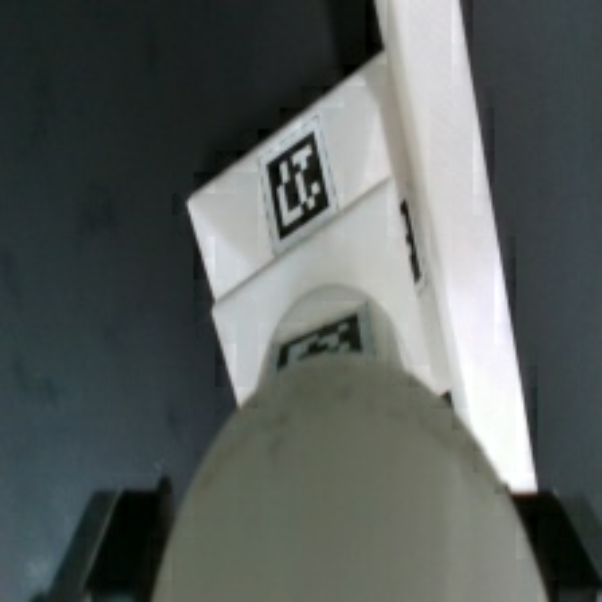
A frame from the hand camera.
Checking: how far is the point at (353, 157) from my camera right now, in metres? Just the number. 0.155
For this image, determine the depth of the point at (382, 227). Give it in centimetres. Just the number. 11.6
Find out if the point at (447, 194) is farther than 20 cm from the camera No.
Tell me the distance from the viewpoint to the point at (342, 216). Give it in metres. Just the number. 0.116
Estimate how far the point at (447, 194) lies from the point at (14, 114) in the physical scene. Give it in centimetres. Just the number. 16.9
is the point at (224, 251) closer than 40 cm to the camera Yes.
